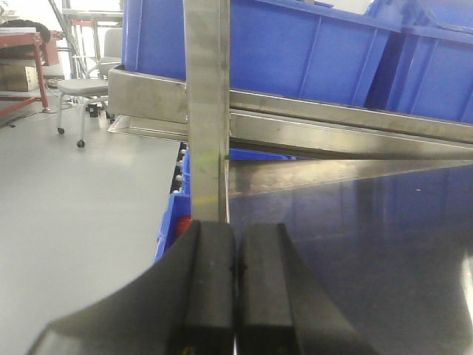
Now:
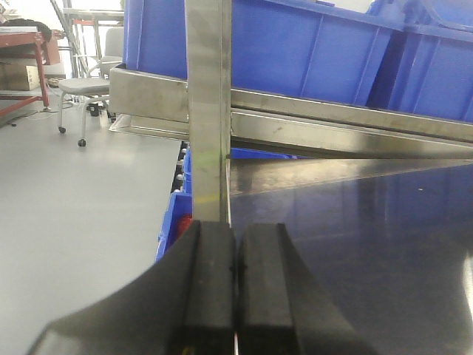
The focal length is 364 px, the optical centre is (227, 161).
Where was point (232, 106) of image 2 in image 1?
[231, 107]
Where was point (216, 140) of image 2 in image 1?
[214, 141]
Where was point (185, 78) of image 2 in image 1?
[183, 79]
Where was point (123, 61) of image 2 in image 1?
[122, 62]
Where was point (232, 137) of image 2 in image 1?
[231, 138]
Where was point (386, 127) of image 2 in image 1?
[384, 128]
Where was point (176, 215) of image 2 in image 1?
[175, 216]
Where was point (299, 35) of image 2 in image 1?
[298, 36]
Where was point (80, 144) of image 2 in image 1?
[79, 145]
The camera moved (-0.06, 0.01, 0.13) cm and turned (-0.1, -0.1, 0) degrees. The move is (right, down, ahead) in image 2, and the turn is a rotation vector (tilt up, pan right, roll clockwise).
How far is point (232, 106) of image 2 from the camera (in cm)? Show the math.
In image 1: (231, 107)
Lens distortion: small
With the camera's turn undone = (231, 107) rotated by (0.1, 0.1, 0) degrees = (232, 106)
Parallax in x = 232 - 232 = 0 px, too small to triangulate
Estimated depth ≈ 59.9 cm
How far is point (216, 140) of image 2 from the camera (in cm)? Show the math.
In image 1: (214, 141)
Lens distortion: small
With the camera's turn undone = (214, 141) rotated by (0.1, 0.1, 0) degrees = (215, 140)
Parallax in x = 215 - 216 = -1 px, too small to triangulate
Estimated depth ≈ 56.7 cm
